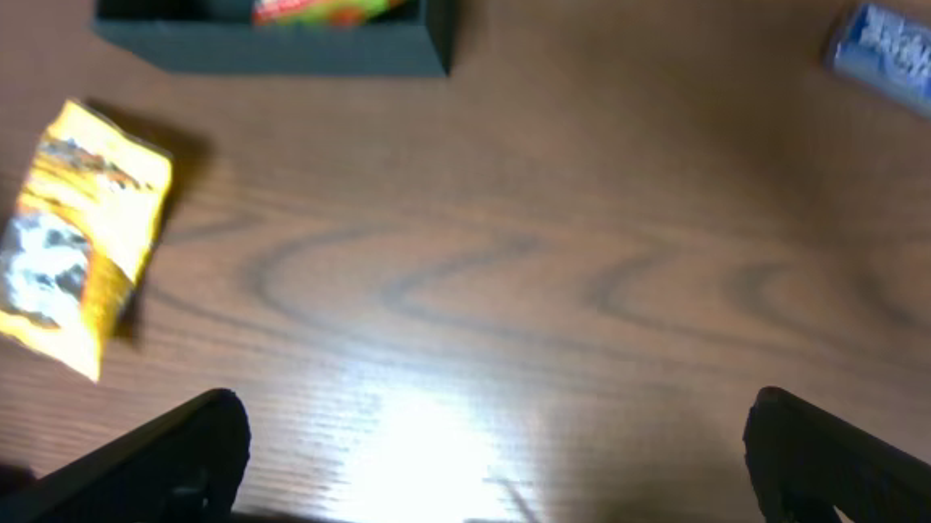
(1) To push the yellow packet seen at 62,276 away from the gripper, which side of it should your hand go on, left or right, as seen from the camera?
Solution: right
(2) If a horizontal line swept down the image from its top edge, which would it touch first, the yellow packet seen at 62,276 or the blue cookie packet seen at 886,52?
Solution: the blue cookie packet
(3) Sorting the image centre and the blue cookie packet seen at 886,52 by x ascending, which comes first, the centre or the object?
Solution: the centre
(4) Sweeping upward from the bottom border of the picture, would the blue cookie packet seen at 886,52 be reached before the yellow packet seen at 62,276?
Solution: no
